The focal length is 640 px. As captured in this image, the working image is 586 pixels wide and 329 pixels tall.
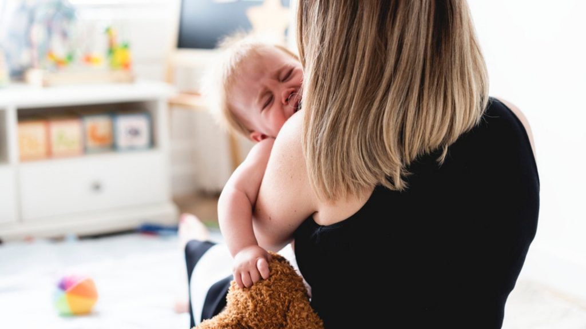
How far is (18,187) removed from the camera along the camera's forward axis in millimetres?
2285

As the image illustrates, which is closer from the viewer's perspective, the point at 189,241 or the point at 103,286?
the point at 189,241

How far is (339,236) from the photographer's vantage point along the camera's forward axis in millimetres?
922

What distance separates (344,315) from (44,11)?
2.04m

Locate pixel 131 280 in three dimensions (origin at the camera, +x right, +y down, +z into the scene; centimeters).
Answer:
(-49, 35, 193)

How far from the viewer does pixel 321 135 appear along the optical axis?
863mm

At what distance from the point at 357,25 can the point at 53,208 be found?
182 cm

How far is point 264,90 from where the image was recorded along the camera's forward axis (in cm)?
124

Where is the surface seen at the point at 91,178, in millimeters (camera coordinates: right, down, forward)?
(-760, 53, 2402)

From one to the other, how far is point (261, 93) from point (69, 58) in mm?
1570

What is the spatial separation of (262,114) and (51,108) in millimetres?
1607

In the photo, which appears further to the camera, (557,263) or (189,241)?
(557,263)

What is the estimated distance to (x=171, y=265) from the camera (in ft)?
6.80

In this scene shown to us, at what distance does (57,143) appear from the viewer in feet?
7.76

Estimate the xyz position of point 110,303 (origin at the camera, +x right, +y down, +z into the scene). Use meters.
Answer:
(-0.50, 0.38, 1.74)

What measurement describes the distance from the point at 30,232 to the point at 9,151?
30cm

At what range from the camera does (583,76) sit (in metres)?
1.71

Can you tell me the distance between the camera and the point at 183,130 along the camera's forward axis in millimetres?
3029

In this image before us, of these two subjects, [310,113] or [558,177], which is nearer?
[310,113]

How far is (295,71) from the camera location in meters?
1.25

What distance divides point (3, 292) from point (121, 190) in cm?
71

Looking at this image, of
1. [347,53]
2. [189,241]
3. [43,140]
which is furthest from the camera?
[43,140]

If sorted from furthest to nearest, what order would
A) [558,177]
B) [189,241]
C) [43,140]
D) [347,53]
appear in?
[43,140]
[558,177]
[189,241]
[347,53]
